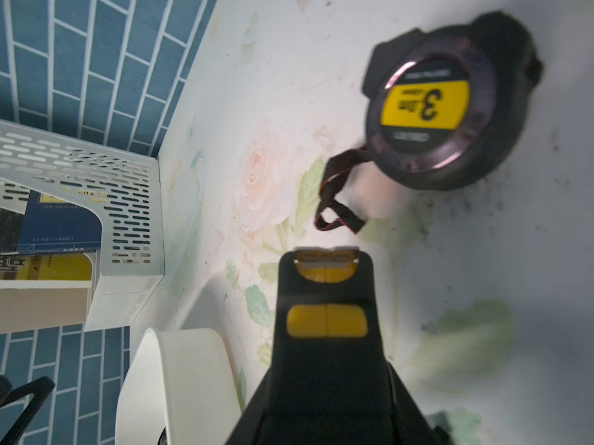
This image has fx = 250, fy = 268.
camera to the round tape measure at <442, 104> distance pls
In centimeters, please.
8.9 centimeters
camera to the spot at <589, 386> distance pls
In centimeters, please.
7.4 centimeters
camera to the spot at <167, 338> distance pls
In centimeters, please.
24.3 centimeters
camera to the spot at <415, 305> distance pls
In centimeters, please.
12.4 centimeters
